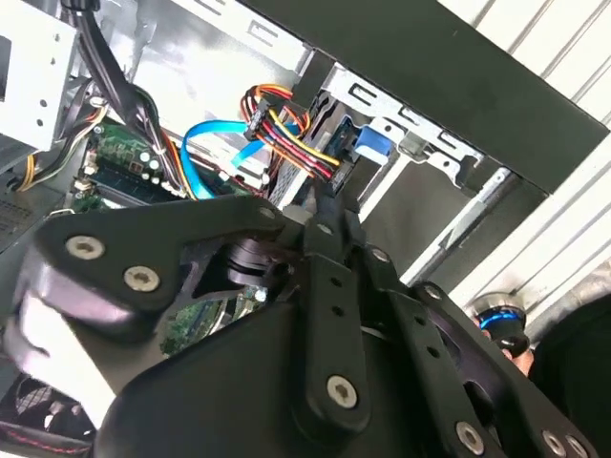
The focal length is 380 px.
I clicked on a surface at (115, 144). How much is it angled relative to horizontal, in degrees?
2

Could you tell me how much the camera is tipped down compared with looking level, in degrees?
59

